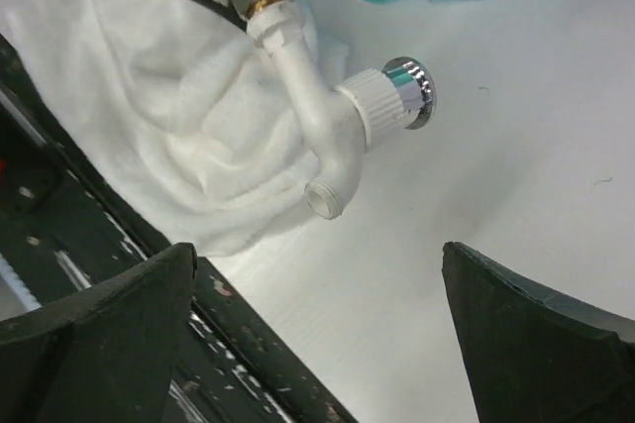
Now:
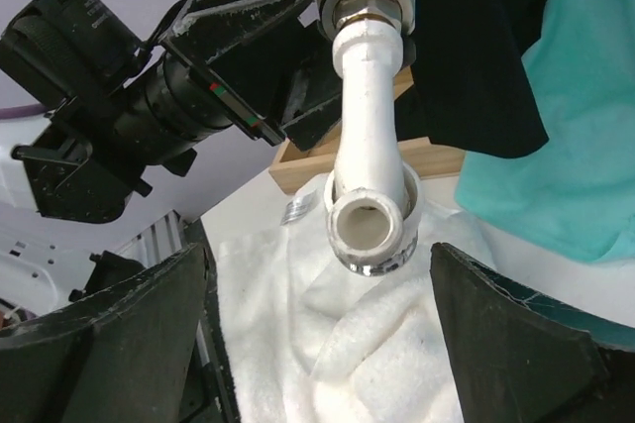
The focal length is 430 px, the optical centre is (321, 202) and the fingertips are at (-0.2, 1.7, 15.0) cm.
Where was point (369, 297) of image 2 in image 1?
[206, 52]
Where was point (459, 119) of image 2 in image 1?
out of view
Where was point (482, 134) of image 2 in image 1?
out of view
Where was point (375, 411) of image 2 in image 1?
[230, 143]
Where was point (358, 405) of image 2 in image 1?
[213, 143]
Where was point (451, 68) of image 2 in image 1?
out of view
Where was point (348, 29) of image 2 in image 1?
out of view
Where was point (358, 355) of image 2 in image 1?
[206, 104]
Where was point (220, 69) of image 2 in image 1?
out of view
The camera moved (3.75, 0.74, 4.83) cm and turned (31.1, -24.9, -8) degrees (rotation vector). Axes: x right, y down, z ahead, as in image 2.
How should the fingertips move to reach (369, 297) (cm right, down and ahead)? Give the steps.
In image 1: (206, 52)
Lens distortion: small
Corrected for the turn = (206, 52) rotated by (-31.1, 24.9, 8) degrees = (406, 295)
Parallax in x = 406 − 369 = 37 px
Pixels from centre = 406 − 321 = 85 px
Depth = (focal length × move right − pixels from centre × move ahead) / parallax = (430 × 3.75 − 85 × 4.83) / 37 = (1612.5 − 410.55) / 37 = 1201.95 / 37 = 32.5 cm
Right of the camera = (x − centre x) × depth / focal length = (369 − 321) × 32.5 / 430 = 3.6 cm
Down from the camera = (y − centre y) × depth / focal length = (297 − 202) × 32.5 / 430 = 7.2 cm
Offset = (right, down, depth) − fingertips = (3.6, 7.2, 32.5) − (-0.2, 1.7, 15.0) = (3.8, 5.5, 17.5) cm
Would the fingertips close on that exact spot? no
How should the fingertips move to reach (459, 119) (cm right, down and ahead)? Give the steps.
In image 1: out of view, so can't triangulate
Depth ≈ 34.7 cm
Right of the camera = (x − centre x) × depth / focal length = (459 − 321) × 34.7 / 430 = 11.1 cm
Down from the camera = (y − centre y) × depth / focal length = (119 − 202) × 34.7 / 430 = -6.7 cm
Offset = (right, down, depth) − fingertips = (11.1, -6.7, 34.7) − (-0.2, 1.7, 15.0) = (11.3, -8.4, 19.7) cm
Would the fingertips close on that exact spot? no
